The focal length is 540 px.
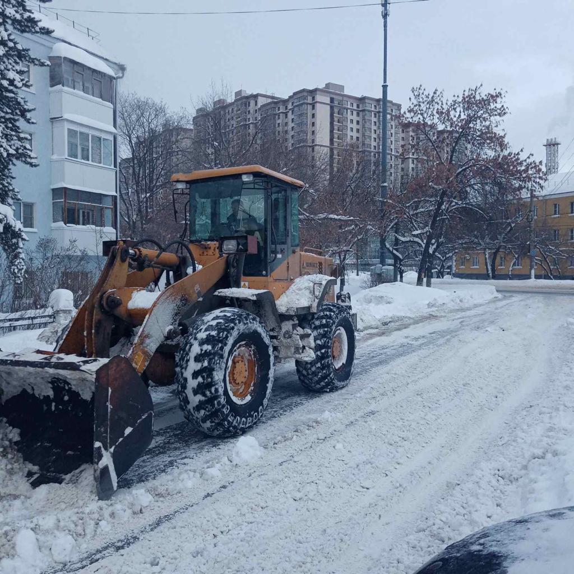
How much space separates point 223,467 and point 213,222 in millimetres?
3134

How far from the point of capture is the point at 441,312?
16.2 m

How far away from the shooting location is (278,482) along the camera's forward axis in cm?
421

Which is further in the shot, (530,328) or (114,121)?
(114,121)

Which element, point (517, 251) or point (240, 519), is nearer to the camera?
point (240, 519)

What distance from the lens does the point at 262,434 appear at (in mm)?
5270

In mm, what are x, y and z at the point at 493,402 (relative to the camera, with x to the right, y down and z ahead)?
(2453, 1368, 6371)

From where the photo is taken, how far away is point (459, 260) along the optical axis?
60.7 meters

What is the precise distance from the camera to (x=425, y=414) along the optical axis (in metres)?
5.92

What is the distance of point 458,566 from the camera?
2.06 metres

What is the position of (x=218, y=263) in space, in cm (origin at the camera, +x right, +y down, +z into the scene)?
(-72, -25, 571)

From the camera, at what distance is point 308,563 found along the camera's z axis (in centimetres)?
320

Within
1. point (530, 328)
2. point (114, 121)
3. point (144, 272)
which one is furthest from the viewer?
point (114, 121)

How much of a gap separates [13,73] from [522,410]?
43.8 feet

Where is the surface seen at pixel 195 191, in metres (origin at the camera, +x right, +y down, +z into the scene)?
(-1.14, -1.18, 6.68)

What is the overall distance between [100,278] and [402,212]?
63.9 ft

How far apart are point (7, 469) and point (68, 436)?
1.57 feet

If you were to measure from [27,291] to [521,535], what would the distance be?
12.6 m

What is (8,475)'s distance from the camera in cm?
397

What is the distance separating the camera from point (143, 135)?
35.6 metres

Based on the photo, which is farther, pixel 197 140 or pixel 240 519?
pixel 197 140

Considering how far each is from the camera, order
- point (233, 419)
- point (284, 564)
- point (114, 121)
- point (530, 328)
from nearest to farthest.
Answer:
point (284, 564) < point (233, 419) < point (530, 328) < point (114, 121)

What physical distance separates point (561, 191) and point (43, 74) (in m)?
47.1
